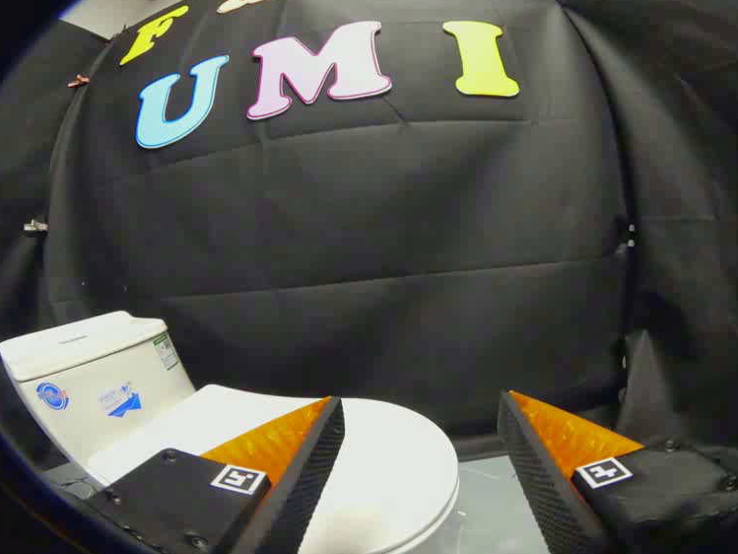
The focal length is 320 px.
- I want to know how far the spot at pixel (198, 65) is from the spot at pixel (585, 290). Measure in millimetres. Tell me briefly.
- The distance is about 1336mm.
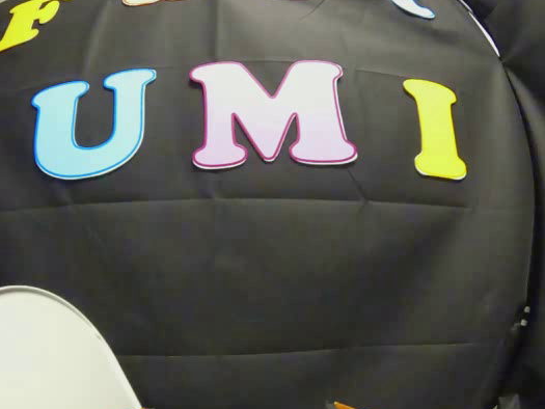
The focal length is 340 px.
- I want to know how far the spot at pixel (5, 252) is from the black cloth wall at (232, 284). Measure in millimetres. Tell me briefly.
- The distance is about 584mm.
